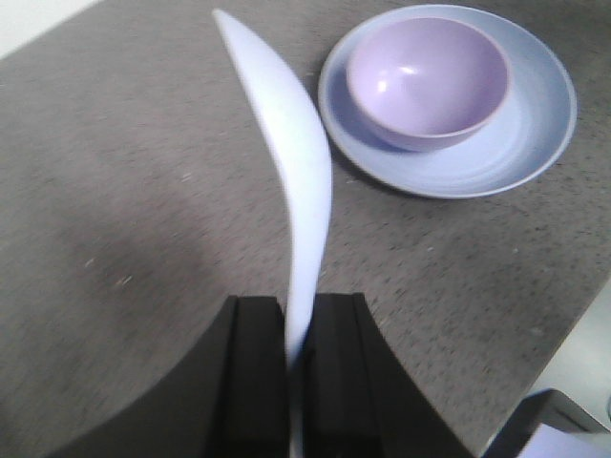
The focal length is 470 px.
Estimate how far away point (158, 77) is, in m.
0.495
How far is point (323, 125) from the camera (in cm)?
43.6
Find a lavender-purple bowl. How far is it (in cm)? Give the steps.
Pixel: (430, 78)
Edge pixels: (362, 114), (499, 45)
Span in pixels = √((499 − 362)² + (114 − 45)²) = 153 px
Real span ≈ 13.5 cm
Depth = focal length × real span ÷ span in pixels = 470 × 13.5 ÷ 153 = 41.5 cm
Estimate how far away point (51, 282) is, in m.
0.395
